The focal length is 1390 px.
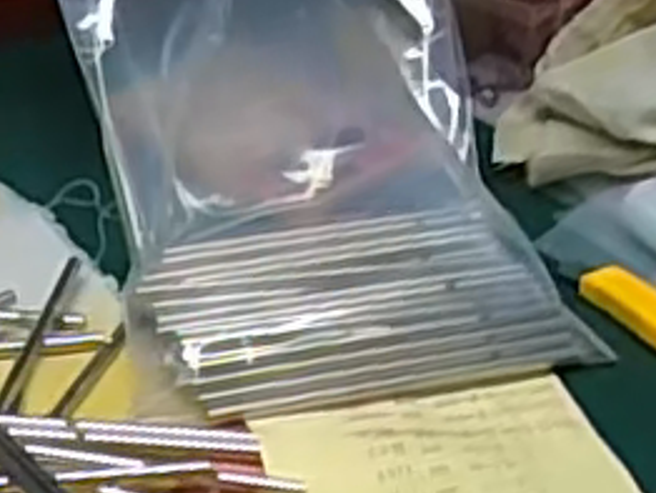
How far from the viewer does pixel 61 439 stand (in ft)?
1.280

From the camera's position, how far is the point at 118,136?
48.7 cm

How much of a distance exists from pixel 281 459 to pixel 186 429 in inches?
1.16

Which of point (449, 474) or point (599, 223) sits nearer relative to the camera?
point (449, 474)

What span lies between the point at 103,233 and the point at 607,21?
22.5cm

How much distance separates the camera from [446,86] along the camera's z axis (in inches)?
20.46

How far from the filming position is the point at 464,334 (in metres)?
0.438

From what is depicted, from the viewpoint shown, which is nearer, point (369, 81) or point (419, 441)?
point (419, 441)

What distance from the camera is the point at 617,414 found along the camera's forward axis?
0.444 m

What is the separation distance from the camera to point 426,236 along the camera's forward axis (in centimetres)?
47.4

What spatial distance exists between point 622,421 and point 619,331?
0.112ft

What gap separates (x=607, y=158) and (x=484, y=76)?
0.322 feet

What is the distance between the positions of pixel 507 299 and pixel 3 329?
161 millimetres

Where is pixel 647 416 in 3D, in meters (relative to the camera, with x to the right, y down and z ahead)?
(0.101, 0.054, 0.441)

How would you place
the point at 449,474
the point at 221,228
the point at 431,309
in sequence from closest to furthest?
the point at 449,474, the point at 431,309, the point at 221,228

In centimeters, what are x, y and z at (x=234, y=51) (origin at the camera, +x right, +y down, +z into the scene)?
(-3.5, -7.2, 51.4)

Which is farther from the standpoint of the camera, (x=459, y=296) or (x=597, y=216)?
(x=597, y=216)

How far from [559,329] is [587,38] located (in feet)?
0.540

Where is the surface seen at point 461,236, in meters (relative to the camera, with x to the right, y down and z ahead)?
(0.045, -0.003, 0.474)

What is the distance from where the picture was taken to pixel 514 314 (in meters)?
0.442

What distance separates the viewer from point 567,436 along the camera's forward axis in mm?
418

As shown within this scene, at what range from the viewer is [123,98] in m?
0.495

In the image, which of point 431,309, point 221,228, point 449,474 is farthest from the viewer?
point 221,228
